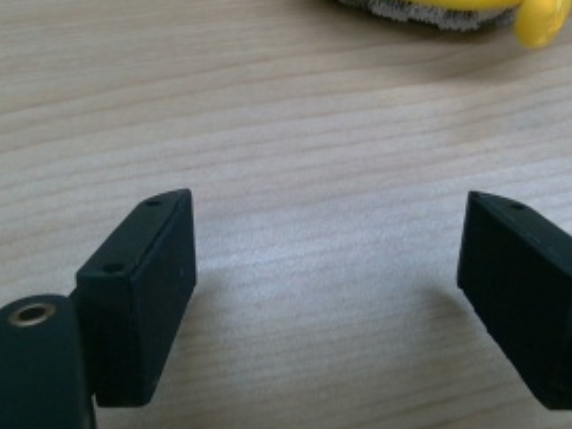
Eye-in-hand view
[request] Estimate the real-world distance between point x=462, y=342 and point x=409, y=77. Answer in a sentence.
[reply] A straight line from point x=462, y=342 to point x=409, y=77 would be 0.083 meters long.
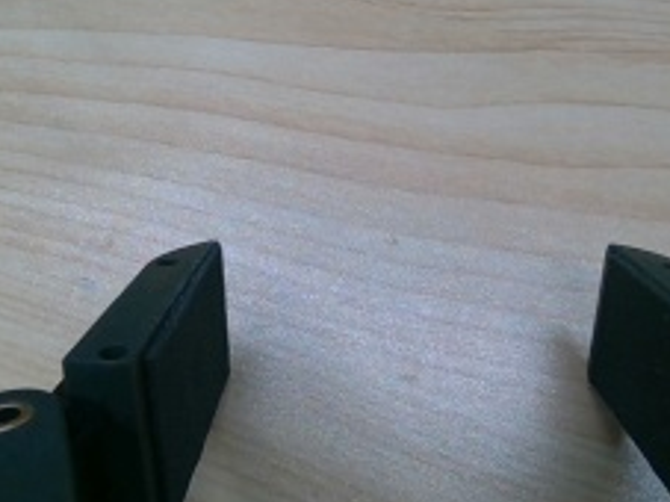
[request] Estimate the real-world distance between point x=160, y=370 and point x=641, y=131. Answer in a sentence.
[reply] A straight line from point x=160, y=370 to point x=641, y=131 would be 0.108 meters long.
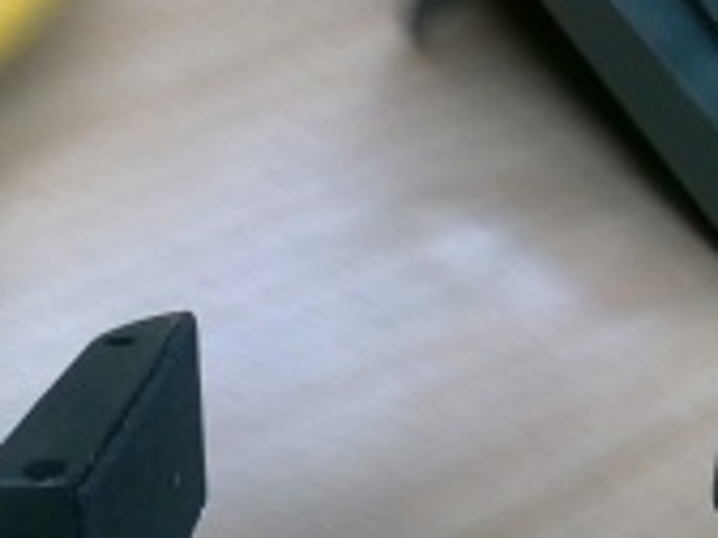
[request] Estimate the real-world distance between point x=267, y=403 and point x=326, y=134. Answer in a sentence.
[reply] A straight line from point x=267, y=403 to point x=326, y=134 would be 0.054 meters long.
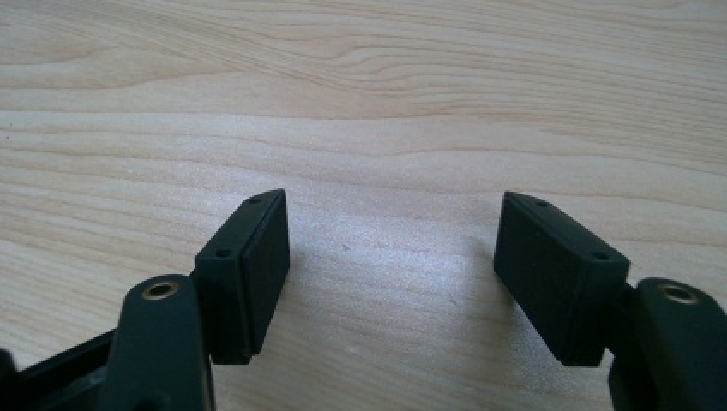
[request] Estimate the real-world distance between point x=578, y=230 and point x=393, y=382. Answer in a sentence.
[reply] A straight line from point x=578, y=230 to point x=393, y=382 would be 0.055 meters long.
